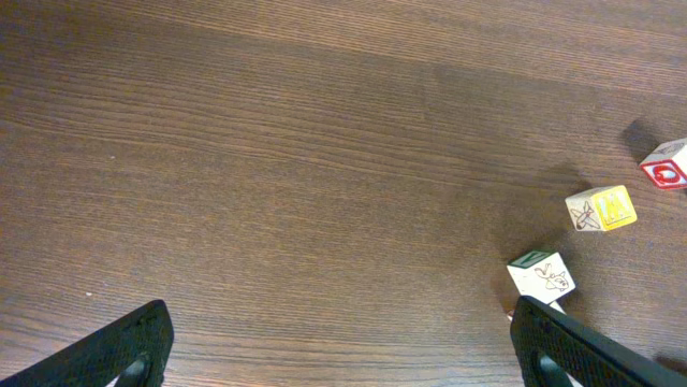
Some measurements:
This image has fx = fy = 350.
Measured at the fingertips, my distance to the red-marked cube is 34 centimetres.
